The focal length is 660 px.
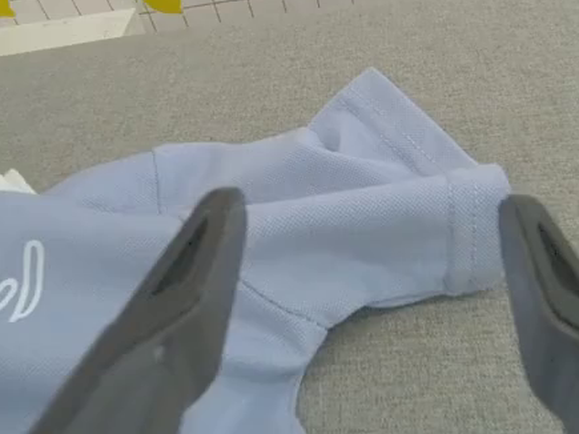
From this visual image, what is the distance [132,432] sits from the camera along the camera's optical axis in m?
0.071

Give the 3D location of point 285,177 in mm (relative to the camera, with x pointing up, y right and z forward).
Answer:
(15, -1, 246)

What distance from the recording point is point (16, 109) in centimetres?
37.1

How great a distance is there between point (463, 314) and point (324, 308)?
0.046m

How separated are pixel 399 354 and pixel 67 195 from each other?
0.143 metres

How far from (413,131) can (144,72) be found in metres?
0.187

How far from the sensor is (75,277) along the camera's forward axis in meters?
0.215

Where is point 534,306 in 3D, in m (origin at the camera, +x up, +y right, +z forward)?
(-0.012, 0.032, 0.086)

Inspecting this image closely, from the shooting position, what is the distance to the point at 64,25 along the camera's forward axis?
0.960m

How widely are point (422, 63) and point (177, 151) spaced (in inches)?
5.34

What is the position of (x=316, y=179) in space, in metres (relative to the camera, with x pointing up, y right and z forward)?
(0.014, 0.010, 0.242)

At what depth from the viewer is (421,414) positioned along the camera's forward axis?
0.636 feet

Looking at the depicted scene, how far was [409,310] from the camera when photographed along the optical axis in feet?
0.713

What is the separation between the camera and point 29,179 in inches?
12.50

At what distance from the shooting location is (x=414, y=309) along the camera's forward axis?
217 mm

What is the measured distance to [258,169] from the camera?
251 mm

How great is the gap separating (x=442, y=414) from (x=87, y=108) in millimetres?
251

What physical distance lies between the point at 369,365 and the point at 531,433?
0.168 ft
